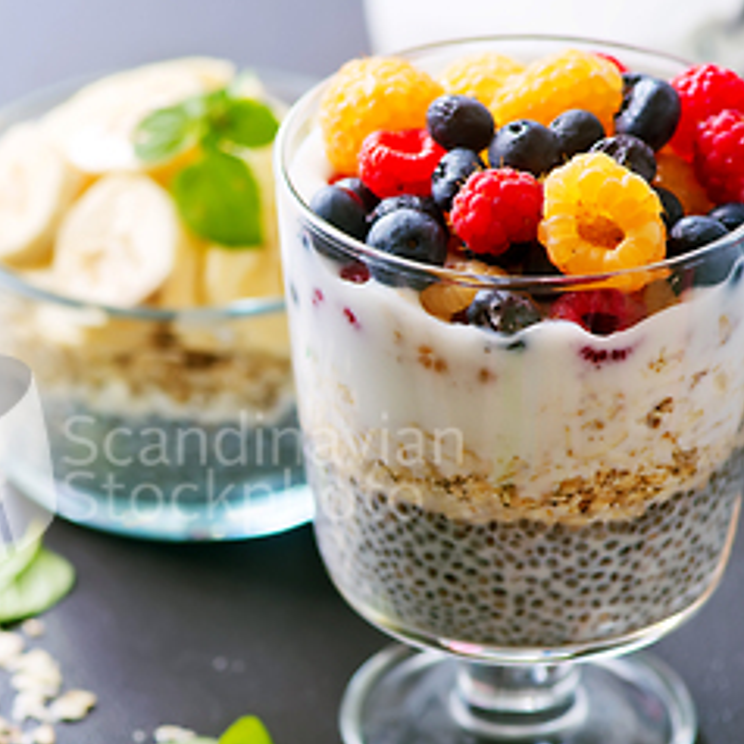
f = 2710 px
| breadth of the yellow raspberry at 601,220 | 0.9 inches. |
| the sliced banana at 126,107 length | 1.6 inches. |
| Euclidean the red raspberry at 736,154–the glass dessert cup at 520,501 | 2.6 inches. |
| the sliced banana at 126,107 vs the red raspberry at 736,154 farther | The sliced banana. |
